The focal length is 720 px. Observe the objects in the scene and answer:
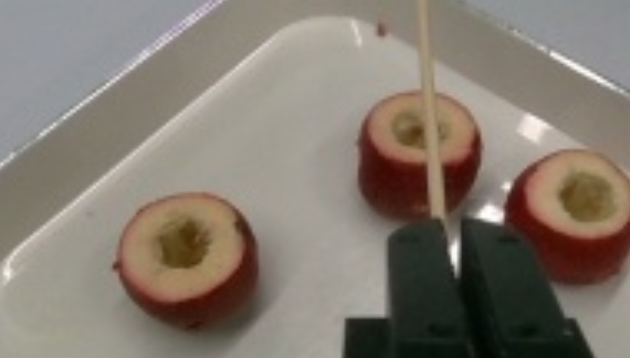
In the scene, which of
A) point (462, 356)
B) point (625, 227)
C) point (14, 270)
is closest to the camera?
point (462, 356)

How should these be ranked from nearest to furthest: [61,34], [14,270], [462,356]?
[462,356], [14,270], [61,34]

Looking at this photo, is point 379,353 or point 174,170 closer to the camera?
point 379,353

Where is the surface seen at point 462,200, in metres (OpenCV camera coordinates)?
(0.037, 0.006, 0.179)

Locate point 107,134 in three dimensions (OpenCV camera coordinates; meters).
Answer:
(-0.051, -0.011, 0.185)

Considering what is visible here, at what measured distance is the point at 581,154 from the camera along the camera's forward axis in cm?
16.1

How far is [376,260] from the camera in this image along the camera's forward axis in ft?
0.556

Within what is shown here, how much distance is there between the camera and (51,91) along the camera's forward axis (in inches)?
8.14

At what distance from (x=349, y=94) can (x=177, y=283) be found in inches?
3.10

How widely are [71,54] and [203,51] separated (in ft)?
0.140

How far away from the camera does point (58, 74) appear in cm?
21.0

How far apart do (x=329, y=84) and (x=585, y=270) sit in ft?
0.287

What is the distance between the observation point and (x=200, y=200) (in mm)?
159

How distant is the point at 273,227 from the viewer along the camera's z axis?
176mm

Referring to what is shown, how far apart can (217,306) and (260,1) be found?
95 mm

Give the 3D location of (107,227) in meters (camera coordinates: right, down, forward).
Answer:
(-0.049, 0.012, 0.178)

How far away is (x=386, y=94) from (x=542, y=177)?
57mm

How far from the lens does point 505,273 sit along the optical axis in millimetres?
86

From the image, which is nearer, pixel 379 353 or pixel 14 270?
pixel 379 353

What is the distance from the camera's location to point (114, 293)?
0.167 meters

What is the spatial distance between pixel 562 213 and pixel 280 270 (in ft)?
0.214

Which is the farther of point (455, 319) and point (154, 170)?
point (154, 170)

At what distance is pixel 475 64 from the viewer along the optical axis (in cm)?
19.9
